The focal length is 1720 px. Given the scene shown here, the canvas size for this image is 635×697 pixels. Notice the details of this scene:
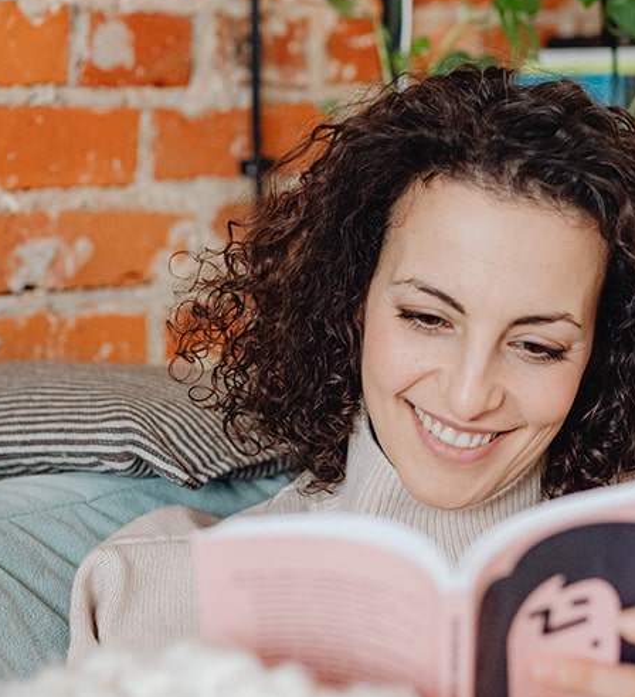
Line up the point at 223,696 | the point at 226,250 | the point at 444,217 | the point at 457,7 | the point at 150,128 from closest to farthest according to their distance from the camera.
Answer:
1. the point at 223,696
2. the point at 444,217
3. the point at 226,250
4. the point at 150,128
5. the point at 457,7

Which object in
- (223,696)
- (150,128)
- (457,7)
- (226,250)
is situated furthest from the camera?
(457,7)

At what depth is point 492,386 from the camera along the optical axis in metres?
1.14

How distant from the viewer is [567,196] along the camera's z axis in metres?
1.18

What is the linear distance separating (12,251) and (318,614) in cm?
89

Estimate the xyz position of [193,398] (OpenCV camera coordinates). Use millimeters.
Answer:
(-102, 42, 1431)

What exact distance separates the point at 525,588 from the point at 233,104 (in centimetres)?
112

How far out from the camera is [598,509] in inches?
30.9

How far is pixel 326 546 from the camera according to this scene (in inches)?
30.5

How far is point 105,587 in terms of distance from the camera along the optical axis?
1.20m

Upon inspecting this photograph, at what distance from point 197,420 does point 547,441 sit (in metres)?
0.32

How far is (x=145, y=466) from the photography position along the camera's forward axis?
1.35 meters

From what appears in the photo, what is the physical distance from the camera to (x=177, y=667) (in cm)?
77

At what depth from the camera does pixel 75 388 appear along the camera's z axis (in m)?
1.37

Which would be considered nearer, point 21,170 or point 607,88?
point 21,170

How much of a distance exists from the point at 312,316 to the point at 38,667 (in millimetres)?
375

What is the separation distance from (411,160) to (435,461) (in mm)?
218

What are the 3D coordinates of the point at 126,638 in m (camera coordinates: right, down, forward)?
(-0.13, 0.20, 1.18)

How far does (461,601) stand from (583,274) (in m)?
0.47

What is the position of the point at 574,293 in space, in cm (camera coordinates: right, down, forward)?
(17, -4, 116)

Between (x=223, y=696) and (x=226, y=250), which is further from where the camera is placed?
(x=226, y=250)

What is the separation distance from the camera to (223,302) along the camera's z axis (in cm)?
151

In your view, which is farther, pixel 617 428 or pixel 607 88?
pixel 607 88
